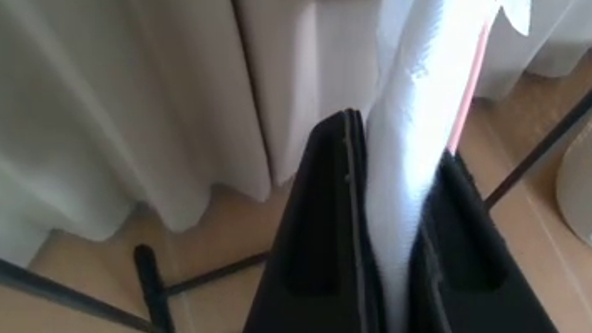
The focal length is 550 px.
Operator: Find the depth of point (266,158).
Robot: 115.8 cm.
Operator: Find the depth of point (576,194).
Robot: 117.1 cm.
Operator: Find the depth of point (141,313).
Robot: 123.6 cm.
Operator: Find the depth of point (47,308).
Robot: 124.8 cm.
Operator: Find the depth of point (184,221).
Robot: 126.6 cm.
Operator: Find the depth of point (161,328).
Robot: 119.1 cm.
